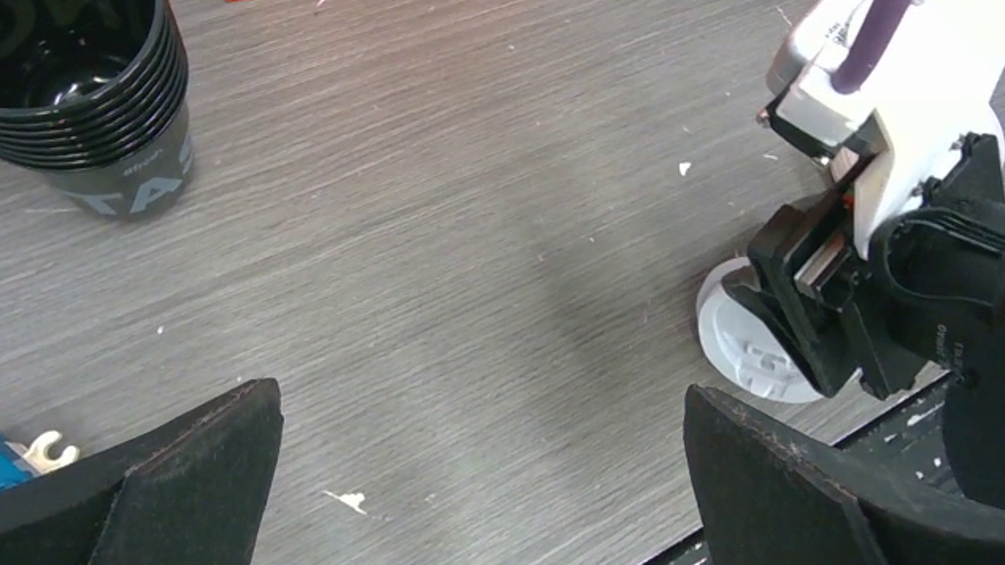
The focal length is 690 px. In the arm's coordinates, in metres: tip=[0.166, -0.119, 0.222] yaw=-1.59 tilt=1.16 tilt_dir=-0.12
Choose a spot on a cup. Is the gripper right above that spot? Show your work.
Cup: at (18, 16)
Going straight down, the gripper lands at: (393, 458)
Offset right in the picture ~ -0.164 m
Offset up in the picture ~ 0.163 m
Picture right, in the arm's axes = (cos(yaw), sin(yaw)) = (cos(-1.59), sin(-1.59)) = (-0.019, -1.000)
Picture up, in the arm's axes = (-sin(yaw), cos(yaw)) = (1.000, -0.019)
Move = offset right * picture right + offset up * picture up = -0.164 * (-0.019, -1.000) + 0.163 * (1.000, -0.019) = (0.166, 0.161) m
New position = tip + move = (0.166, -0.119) + (0.166, 0.161) = (0.332, 0.042) m
Distance to move = sqrt(0.166**2 + 0.161**2) = 0.231 m
Lined up (within 0.02 m)? 0.231 >= 0.02, so no
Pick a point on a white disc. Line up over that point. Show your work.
White disc: at (742, 348)
Going straight down, the gripper lands at: (393, 458)
Offset right in the picture ~ 0.189 m
Offset up in the picture ~ 0.062 m
Picture right, in the arm's axes = (cos(yaw), sin(yaw)) = (cos(-1.59), sin(-1.59)) = (-0.019, -1.000)
Picture up, in the arm's axes = (-sin(yaw), cos(yaw)) = (1.000, -0.019)
Move = offset right * picture right + offset up * picture up = 0.189 * (-0.019, -1.000) + 0.062 * (1.000, -0.019) = (0.058, -0.190) m
New position = tip + move = (0.166, -0.119) + (0.058, -0.190) = (0.224, -0.309) m
Distance to move = sqrt(0.058**2 + (-0.190)**2) = 0.199 m
Lined up before moving (within 0.02 m)? 0.199 >= 0.02, so no
